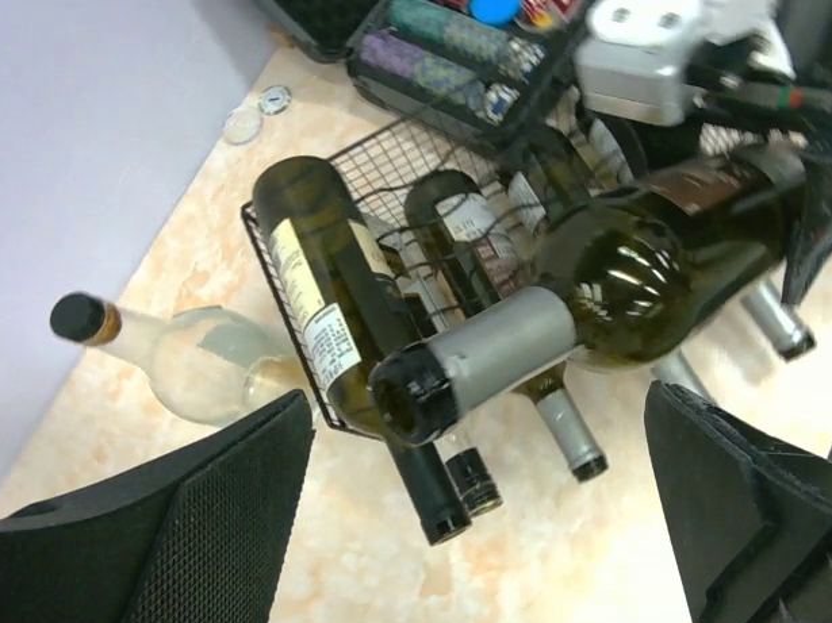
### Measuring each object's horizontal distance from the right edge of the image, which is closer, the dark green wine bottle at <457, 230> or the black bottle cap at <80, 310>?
the dark green wine bottle

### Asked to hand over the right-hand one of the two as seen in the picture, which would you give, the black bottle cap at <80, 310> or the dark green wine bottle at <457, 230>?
the dark green wine bottle

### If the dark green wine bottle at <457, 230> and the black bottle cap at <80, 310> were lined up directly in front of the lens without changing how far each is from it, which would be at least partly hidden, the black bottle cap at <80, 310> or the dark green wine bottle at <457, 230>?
the dark green wine bottle

